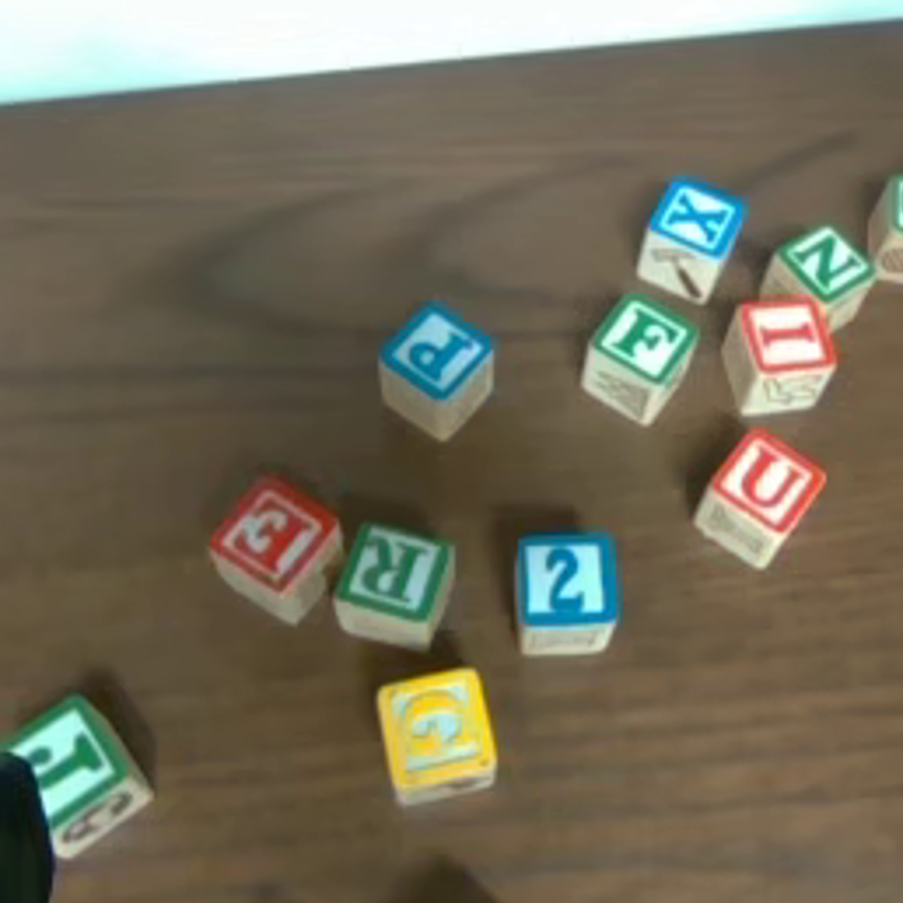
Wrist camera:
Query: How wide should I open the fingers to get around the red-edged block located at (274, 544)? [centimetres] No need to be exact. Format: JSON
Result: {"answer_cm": 4}
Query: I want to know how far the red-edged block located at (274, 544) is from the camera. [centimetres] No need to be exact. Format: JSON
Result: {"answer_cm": 35}
